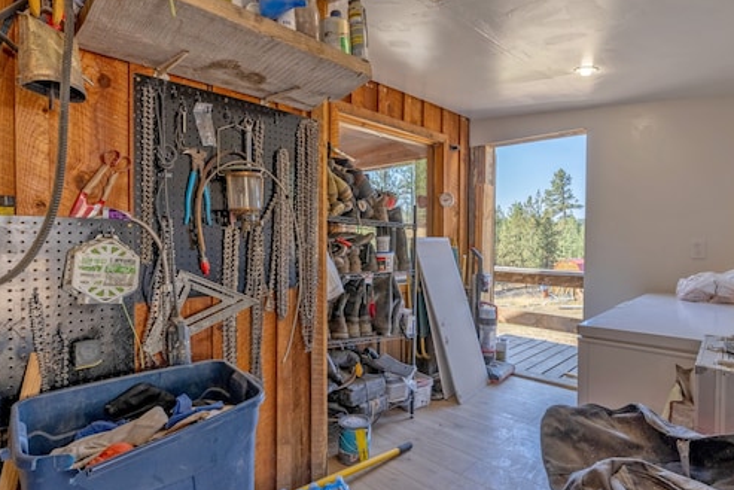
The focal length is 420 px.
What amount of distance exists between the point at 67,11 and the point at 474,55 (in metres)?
2.11

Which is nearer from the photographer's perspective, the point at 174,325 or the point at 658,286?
the point at 174,325

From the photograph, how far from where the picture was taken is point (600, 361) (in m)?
1.71

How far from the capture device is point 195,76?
4.96 feet

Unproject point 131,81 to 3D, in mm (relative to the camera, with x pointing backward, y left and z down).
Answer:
(-1406, 778, -543)

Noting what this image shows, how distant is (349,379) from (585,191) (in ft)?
8.50

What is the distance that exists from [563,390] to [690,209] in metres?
1.72

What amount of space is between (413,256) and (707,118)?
247 cm

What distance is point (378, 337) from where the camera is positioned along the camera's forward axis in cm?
267

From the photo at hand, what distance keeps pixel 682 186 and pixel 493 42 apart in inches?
80.7

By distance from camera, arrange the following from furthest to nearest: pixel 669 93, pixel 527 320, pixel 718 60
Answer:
pixel 527 320 → pixel 669 93 → pixel 718 60

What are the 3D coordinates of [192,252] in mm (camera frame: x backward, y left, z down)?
(-1544, 633, 27)

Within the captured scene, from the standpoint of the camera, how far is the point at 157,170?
4.78 ft

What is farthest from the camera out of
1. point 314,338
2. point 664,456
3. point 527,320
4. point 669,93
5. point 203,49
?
point 527,320

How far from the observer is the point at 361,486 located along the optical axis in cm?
206

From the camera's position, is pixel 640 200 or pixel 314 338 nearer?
pixel 314 338

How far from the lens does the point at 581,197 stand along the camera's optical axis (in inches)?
146

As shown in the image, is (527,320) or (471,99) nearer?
(471,99)

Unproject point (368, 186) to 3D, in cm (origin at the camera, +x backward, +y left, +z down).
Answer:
(-266, -1, -37)

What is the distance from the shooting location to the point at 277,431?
1825mm

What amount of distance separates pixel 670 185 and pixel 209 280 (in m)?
3.45

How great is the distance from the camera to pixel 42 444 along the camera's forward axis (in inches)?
44.4

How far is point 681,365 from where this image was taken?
1.53 metres
